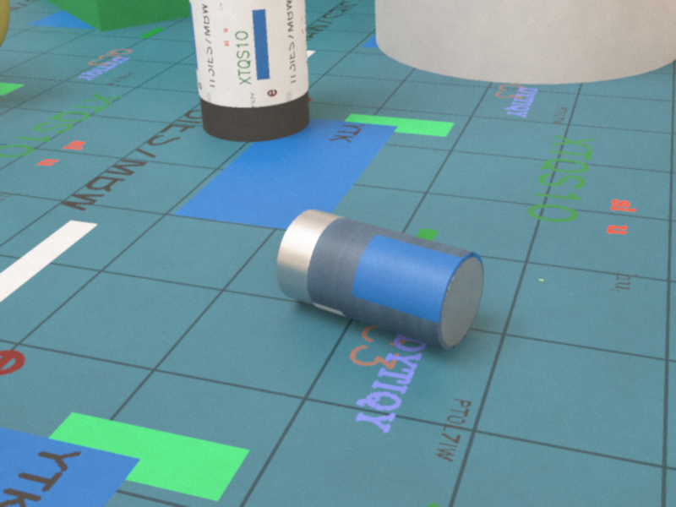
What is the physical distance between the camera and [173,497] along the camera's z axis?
0.187 meters

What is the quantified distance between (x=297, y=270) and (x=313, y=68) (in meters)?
0.238

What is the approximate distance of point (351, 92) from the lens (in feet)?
1.370

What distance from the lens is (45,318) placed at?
249mm

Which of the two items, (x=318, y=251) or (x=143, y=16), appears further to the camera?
(x=143, y=16)

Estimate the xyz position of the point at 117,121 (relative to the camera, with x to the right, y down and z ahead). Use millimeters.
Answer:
(-97, -58, 391)

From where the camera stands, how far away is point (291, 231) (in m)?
0.240

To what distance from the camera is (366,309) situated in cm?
22.9

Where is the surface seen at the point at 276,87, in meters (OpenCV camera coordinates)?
(-0.025, -0.067, 0.356)

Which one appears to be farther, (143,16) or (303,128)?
(143,16)

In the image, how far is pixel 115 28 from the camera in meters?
0.533

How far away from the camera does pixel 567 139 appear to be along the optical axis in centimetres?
35.9

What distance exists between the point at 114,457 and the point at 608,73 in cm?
31.5

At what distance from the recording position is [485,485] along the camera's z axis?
18.7 centimetres

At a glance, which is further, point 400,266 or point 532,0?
point 532,0

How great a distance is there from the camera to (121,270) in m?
0.273

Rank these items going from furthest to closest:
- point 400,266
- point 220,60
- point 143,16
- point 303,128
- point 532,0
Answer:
point 143,16 > point 532,0 > point 303,128 > point 220,60 > point 400,266

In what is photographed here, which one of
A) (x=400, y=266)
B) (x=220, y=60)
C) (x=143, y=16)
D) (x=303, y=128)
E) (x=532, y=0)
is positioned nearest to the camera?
(x=400, y=266)

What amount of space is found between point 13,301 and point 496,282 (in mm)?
141

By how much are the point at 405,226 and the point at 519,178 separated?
0.057m

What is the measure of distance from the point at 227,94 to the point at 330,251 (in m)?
0.145

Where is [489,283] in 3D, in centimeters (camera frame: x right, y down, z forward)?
(4.4, 0.9, 26.0)

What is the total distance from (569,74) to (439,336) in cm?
24.0
